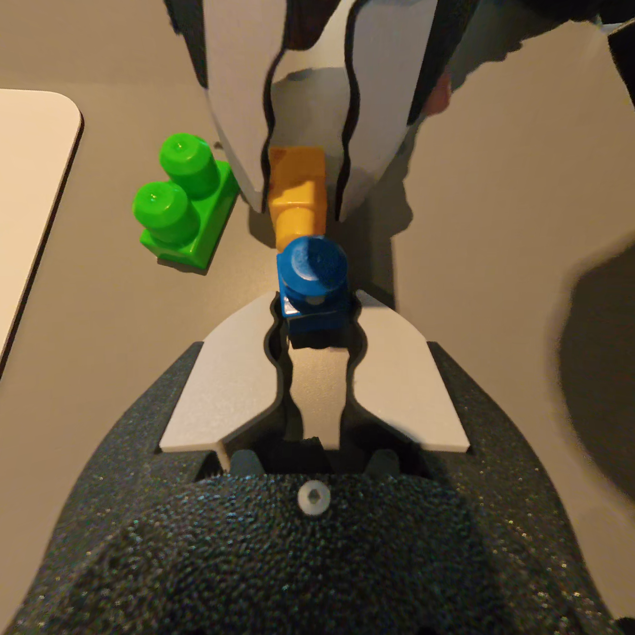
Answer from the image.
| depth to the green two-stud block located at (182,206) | 13 cm. |
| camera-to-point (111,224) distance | 17 cm. |
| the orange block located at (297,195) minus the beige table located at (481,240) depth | -3 cm. |
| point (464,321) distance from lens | 16 cm. |
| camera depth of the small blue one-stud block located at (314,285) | 10 cm. |
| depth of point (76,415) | 14 cm. |
